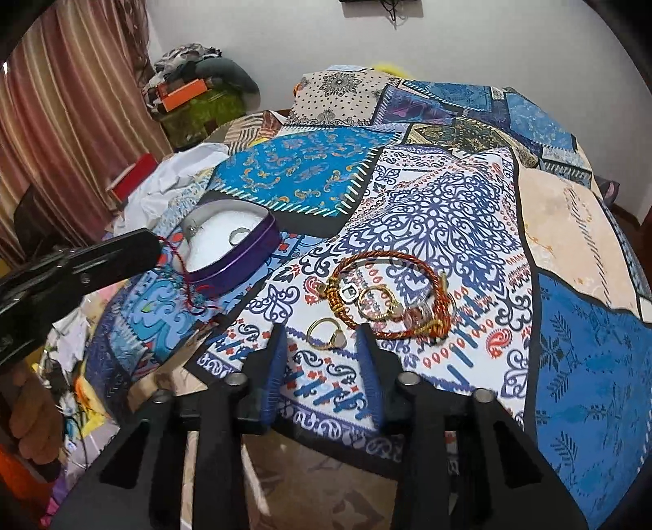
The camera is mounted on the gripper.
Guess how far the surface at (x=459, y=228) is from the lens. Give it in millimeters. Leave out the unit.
144
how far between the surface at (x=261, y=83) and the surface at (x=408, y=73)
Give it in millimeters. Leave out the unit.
945
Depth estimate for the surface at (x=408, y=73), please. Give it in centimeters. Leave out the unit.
98.2
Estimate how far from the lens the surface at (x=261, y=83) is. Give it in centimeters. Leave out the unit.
132.1
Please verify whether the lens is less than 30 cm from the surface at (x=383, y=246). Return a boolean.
True
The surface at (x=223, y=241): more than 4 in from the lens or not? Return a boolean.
True
